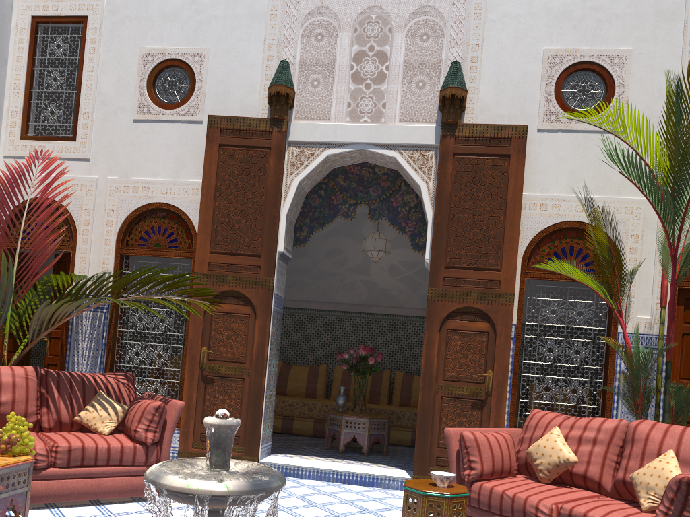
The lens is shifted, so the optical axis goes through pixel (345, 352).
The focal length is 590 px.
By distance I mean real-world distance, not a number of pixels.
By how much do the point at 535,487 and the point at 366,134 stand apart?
2661mm

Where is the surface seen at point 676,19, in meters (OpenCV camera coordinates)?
(2.19, -2.19, 3.89)

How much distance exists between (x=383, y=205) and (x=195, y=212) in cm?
139

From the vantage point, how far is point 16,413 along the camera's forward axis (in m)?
3.18

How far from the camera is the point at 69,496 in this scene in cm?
300

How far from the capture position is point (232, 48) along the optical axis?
4334mm

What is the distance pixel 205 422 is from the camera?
171 centimetres

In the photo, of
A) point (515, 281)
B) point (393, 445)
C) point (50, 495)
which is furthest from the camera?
point (393, 445)

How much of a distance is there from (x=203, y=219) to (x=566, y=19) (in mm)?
2833

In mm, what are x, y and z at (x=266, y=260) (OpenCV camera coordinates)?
(-554, -641, 4165)

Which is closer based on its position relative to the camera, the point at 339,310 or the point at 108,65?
the point at 108,65

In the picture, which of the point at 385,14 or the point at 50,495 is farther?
the point at 385,14

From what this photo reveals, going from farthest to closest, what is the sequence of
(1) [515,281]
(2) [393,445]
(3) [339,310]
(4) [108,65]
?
(3) [339,310], (2) [393,445], (4) [108,65], (1) [515,281]

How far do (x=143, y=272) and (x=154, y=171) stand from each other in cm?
123

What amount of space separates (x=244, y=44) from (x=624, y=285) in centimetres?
315

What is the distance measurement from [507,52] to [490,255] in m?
1.42

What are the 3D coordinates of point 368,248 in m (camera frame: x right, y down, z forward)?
(0.22, -0.96, 5.49)

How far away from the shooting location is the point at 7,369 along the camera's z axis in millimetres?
3235

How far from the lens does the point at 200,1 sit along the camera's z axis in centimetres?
438

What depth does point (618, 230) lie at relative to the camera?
3.89m

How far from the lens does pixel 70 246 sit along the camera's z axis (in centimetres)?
447

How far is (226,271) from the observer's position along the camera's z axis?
4188 mm

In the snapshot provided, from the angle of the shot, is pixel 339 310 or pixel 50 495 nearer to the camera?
pixel 50 495
